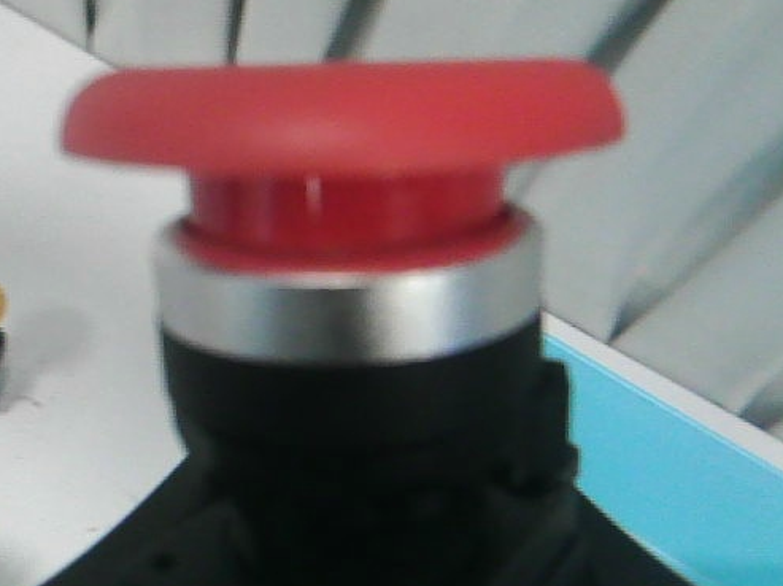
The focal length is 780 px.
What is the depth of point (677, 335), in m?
0.515
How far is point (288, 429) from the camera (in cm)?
6.7
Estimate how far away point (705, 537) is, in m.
0.438
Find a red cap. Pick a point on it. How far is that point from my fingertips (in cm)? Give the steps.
Where the fingertips would meet: at (377, 524), depth ~ 11.7 cm
Red cap: at (337, 162), depth ~ 5.7 cm
Ahead = object depth - fingertip depth = 5.7 - 11.7 = -6.0 cm
Right of the fingertips ~ -0.3 cm
Down from the fingertips ~ -4.3 cm
Straight-line distance = sqrt(ahead**2 + right**2 + down**2) = sqrt((-6.0)**2 + (-0.3)**2 + (-4.3)**2) = 7.4 cm
